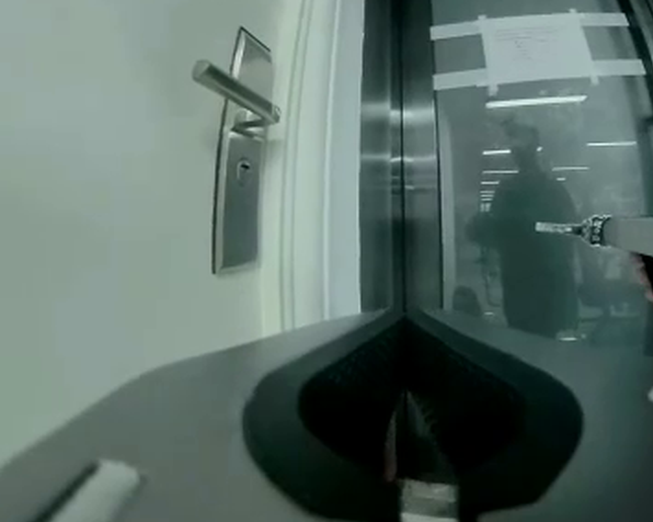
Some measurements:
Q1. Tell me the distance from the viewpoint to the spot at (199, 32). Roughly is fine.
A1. Approx. 25 centimeters.

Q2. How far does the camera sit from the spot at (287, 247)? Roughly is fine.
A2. Approx. 42 centimeters.

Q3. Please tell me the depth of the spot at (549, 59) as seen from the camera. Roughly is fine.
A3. Approx. 44 centimeters.

